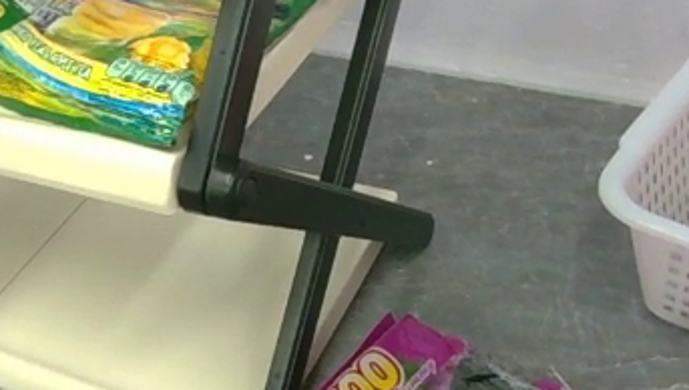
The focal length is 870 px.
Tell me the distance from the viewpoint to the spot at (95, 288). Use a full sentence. The spot at (95, 288) is at a depth of 588 mm.
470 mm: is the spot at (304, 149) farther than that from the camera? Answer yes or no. yes
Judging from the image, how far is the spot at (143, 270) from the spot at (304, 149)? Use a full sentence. The segment joining the spot at (143, 270) and the spot at (304, 149) has a length of 194 mm.
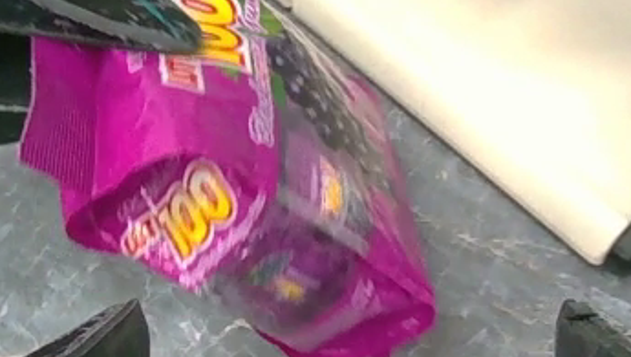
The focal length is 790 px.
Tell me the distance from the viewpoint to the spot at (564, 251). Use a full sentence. The spot at (564, 251) is at a depth of 378 mm.
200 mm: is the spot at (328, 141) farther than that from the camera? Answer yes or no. yes
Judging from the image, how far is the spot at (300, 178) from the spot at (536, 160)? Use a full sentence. The segment joining the spot at (300, 178) and the spot at (536, 160) has a length of 165 mm.
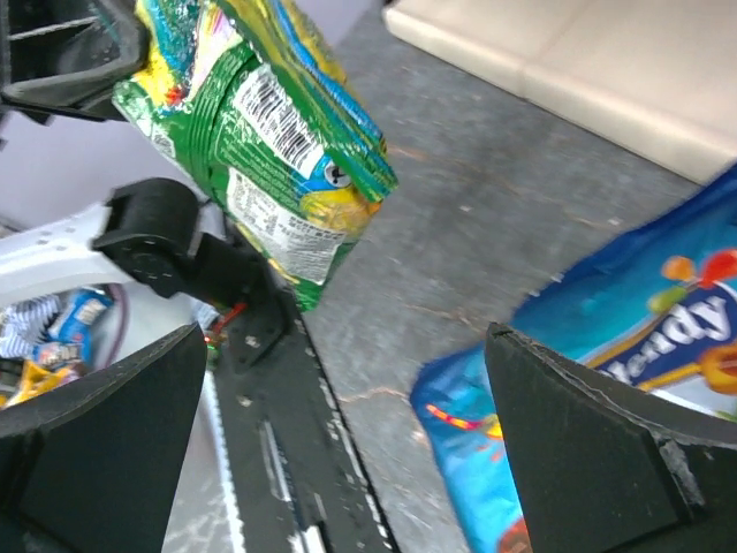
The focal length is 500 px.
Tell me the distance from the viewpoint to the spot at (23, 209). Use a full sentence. The spot at (23, 209) is at a depth of 668 mm.
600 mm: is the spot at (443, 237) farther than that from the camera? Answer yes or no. no
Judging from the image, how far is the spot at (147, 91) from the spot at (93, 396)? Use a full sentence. The segment joining the spot at (147, 91) and the spot at (93, 396) has a length of 137 mm.
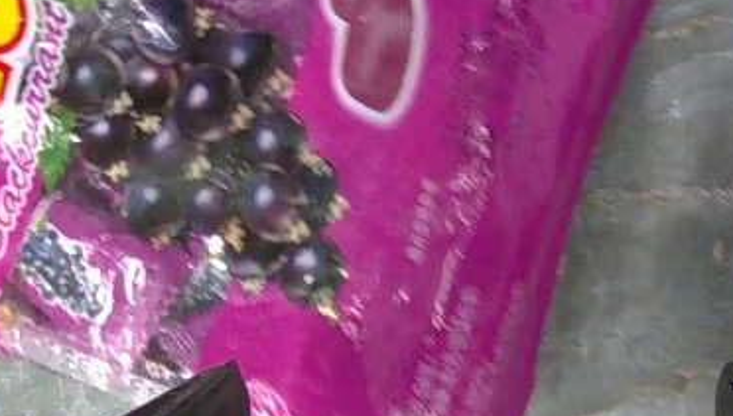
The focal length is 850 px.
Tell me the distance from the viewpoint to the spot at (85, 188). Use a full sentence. The spot at (85, 188) is at a depth of 191 mm.
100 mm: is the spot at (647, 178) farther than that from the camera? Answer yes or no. yes
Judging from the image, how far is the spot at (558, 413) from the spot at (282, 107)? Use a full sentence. The segment joining the spot at (558, 413) and the spot at (282, 107) has a length of 107 mm.
